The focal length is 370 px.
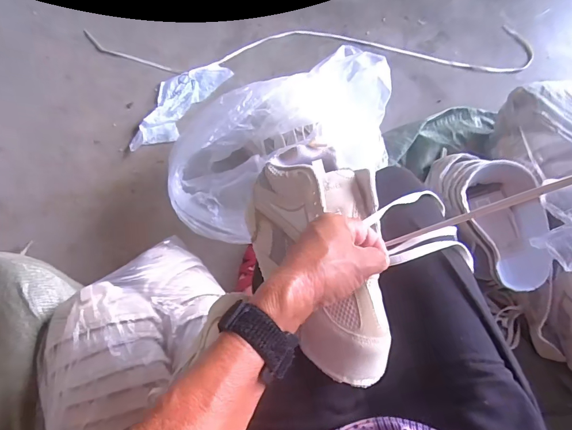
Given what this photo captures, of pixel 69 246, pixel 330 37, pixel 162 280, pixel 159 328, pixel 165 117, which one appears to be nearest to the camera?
pixel 159 328

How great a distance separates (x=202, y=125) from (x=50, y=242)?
1.437 feet

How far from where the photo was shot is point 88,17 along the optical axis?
1.06 meters

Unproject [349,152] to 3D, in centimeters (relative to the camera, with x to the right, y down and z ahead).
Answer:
(10.9, -10.7, 63.0)

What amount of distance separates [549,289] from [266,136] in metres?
0.59

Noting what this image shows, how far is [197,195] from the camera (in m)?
0.69

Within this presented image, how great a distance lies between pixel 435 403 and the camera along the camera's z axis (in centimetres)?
31.2

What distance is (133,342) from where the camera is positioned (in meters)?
0.54

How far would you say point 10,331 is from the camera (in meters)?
0.55

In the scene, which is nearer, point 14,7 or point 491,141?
point 491,141

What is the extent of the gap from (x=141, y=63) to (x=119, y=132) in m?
0.23

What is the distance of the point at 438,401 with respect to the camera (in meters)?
0.31

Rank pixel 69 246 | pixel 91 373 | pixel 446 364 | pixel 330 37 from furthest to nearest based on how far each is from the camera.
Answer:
pixel 330 37, pixel 69 246, pixel 91 373, pixel 446 364

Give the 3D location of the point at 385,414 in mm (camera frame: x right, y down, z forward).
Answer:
(88, 177, 325)

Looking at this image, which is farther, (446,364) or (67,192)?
(67,192)

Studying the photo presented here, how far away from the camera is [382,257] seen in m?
0.30

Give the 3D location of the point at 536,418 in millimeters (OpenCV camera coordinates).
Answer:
(203, 165, 297)

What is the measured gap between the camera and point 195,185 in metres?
0.78

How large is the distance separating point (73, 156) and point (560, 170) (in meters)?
1.02

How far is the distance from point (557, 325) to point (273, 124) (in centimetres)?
64.6

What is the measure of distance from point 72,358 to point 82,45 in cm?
91.2

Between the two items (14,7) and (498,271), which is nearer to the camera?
(498,271)

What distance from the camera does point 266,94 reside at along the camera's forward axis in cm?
73.6
